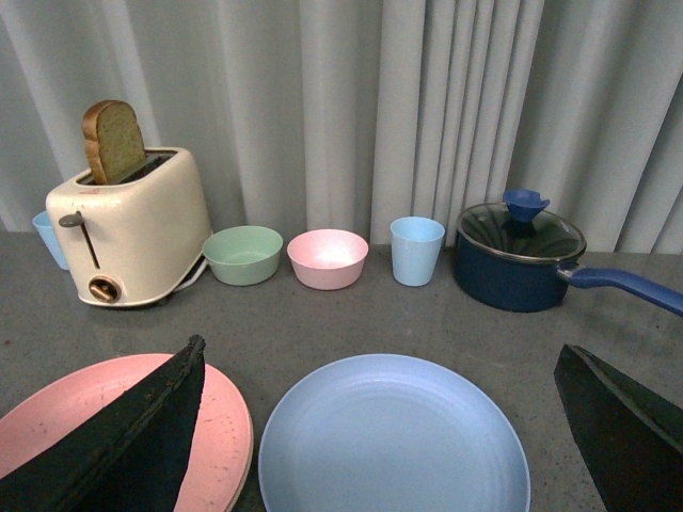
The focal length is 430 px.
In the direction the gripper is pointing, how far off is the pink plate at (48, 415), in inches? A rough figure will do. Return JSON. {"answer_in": 7}
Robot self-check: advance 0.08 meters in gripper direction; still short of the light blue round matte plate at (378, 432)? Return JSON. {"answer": true}
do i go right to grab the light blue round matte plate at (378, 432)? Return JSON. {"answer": true}
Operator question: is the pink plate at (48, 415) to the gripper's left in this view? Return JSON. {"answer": true}
